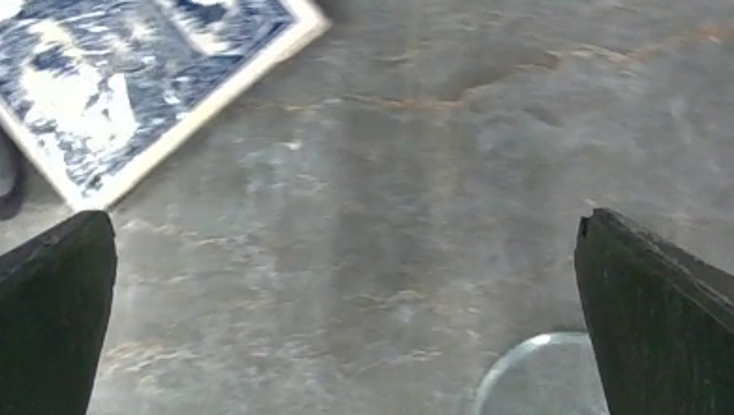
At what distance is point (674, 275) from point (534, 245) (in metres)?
0.142

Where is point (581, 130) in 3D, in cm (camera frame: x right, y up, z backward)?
(6.5, 2.4, -24.6)

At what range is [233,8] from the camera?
0.734 feet

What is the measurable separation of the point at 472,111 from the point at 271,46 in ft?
0.211

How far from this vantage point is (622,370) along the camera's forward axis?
0.127 m

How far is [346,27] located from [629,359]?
0.488ft

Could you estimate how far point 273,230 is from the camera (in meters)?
0.250

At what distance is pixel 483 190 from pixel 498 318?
0.039 meters

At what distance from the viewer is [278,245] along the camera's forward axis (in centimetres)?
25.1

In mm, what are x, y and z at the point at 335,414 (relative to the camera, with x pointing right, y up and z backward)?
(-10, -63, -257)

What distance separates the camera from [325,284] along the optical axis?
0.828 ft

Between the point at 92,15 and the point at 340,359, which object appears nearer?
the point at 92,15

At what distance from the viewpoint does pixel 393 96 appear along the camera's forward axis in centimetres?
24.5

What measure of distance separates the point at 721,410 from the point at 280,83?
17.6 centimetres

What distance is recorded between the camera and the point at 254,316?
0.254 meters

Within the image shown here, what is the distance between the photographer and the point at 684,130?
24.6cm

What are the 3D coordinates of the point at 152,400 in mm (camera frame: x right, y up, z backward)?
(-67, -60, -257)

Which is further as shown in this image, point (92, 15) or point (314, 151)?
point (314, 151)

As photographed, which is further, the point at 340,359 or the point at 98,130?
the point at 340,359

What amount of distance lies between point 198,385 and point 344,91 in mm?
102

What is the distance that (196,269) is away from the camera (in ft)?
0.827
